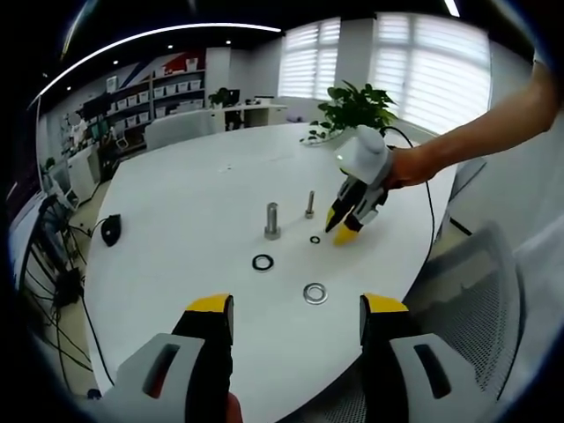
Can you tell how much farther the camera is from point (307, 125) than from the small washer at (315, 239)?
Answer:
The gap is 98.4 cm.
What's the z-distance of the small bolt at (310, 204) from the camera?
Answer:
I'd estimate 38.4 cm.
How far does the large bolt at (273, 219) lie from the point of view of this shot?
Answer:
Its depth is about 32.1 cm.
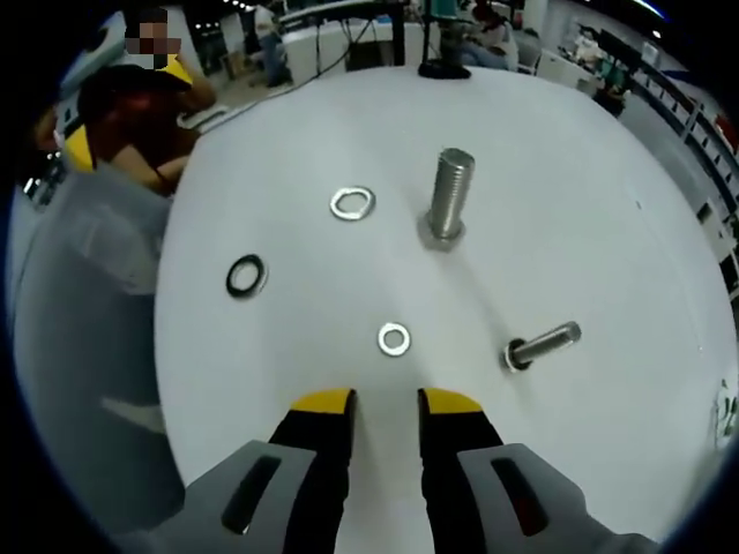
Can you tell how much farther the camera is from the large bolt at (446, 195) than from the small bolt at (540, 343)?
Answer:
The gap is 2.8 cm.
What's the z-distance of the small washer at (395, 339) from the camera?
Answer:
I'd estimate 13.8 cm.
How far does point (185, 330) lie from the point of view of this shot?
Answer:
Its depth is about 14.5 cm.
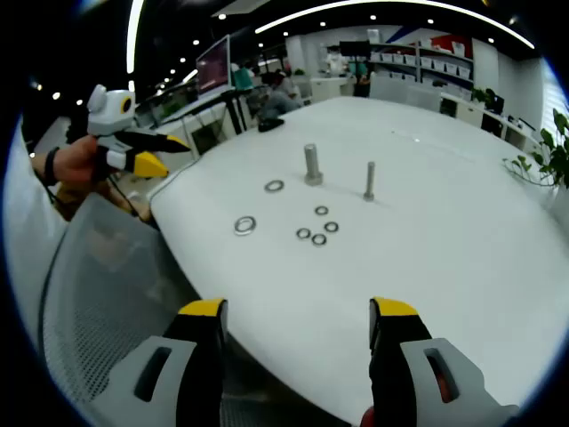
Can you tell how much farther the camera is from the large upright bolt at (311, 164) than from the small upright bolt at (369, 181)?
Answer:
The gap is 4.6 cm.
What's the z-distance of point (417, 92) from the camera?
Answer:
I'd estimate 69.2 cm.
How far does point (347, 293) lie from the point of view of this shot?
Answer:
Its depth is about 17.3 cm.
